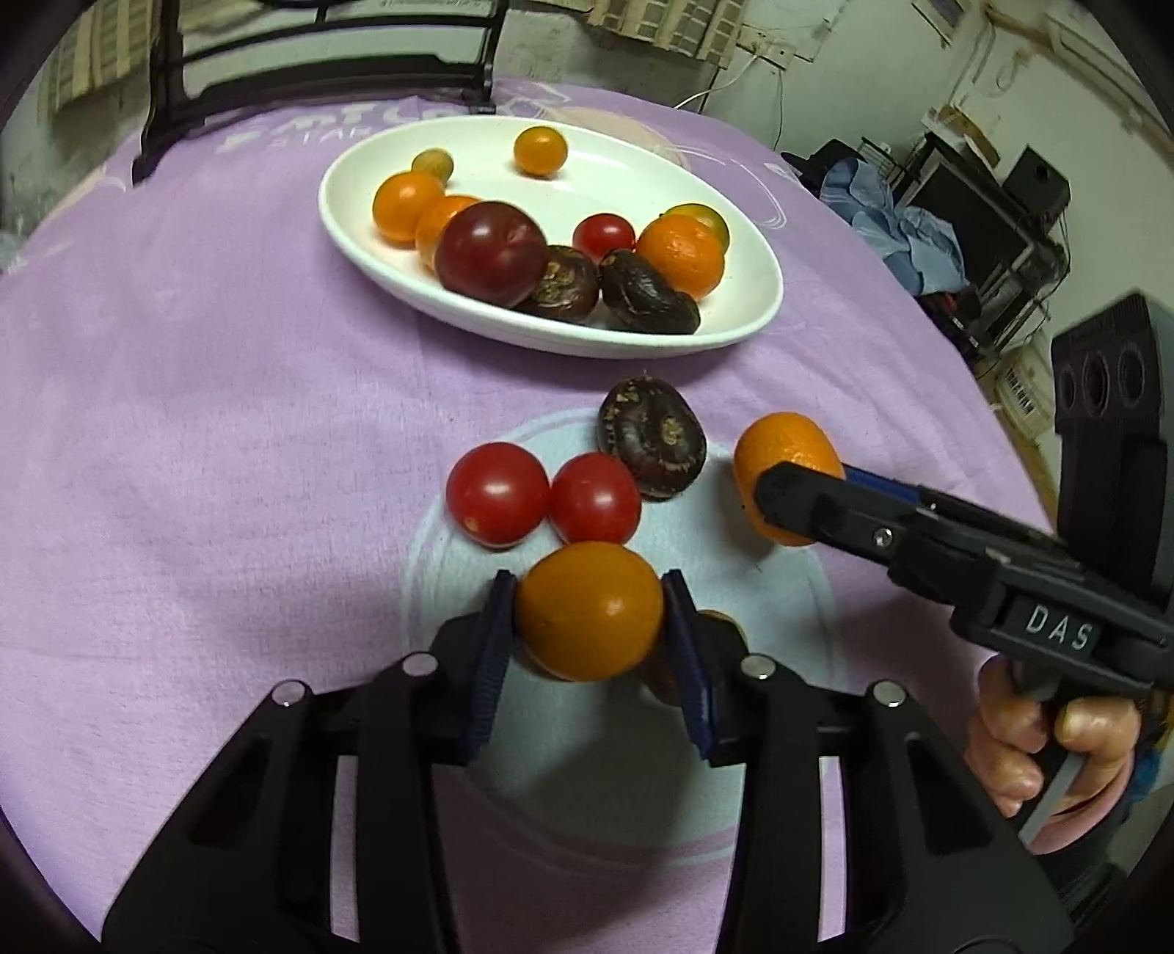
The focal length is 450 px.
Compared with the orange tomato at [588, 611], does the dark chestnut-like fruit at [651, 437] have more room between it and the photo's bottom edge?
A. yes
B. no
A.
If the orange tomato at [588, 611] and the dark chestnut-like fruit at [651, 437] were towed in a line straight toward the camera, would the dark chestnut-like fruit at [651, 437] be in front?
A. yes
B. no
B.
